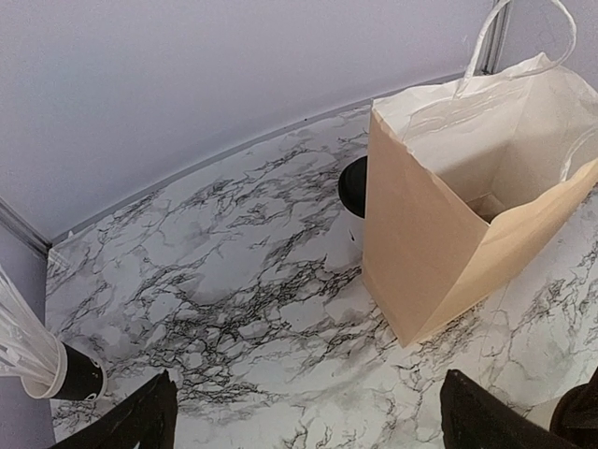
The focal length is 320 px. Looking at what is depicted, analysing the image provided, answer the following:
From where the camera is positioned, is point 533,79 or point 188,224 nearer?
point 533,79

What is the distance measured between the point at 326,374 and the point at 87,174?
0.541m

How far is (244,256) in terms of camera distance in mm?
449

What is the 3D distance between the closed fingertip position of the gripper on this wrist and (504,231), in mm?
119

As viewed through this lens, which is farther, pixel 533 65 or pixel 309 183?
pixel 309 183

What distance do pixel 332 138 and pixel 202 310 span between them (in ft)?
1.215

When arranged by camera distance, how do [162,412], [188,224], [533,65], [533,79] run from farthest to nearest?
[188,224] → [533,79] → [533,65] → [162,412]

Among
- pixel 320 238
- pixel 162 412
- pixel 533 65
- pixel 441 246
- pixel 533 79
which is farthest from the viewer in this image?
pixel 320 238

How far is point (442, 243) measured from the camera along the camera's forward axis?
0.540 feet

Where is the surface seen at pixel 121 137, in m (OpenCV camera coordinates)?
(-0.326, -0.166, 0.482)

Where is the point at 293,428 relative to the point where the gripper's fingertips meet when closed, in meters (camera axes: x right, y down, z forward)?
(-0.014, 0.173, 0.220)

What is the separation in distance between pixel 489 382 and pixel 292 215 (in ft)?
1.177

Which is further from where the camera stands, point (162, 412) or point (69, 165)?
point (69, 165)

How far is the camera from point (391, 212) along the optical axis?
21.3cm

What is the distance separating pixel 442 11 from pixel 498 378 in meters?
0.690

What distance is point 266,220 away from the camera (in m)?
0.480

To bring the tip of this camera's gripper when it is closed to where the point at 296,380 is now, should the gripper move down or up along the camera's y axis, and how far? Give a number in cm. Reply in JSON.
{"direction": "down", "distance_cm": 12.3}

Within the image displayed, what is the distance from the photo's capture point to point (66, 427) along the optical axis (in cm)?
32.1

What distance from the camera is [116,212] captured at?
542 millimetres

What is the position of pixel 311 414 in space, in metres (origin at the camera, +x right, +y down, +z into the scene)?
(0.008, 0.210, 0.319)

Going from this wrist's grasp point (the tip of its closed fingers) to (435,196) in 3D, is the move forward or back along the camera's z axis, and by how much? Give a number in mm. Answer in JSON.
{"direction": "forward", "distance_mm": 56}

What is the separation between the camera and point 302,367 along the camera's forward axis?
0.353m

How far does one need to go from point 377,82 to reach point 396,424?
62.7 centimetres

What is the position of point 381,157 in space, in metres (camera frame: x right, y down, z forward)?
(0.047, -0.045, 0.188)

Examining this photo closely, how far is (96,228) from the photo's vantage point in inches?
20.83

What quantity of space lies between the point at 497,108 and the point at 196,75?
1.471ft

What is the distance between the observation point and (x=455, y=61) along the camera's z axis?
64.4 cm
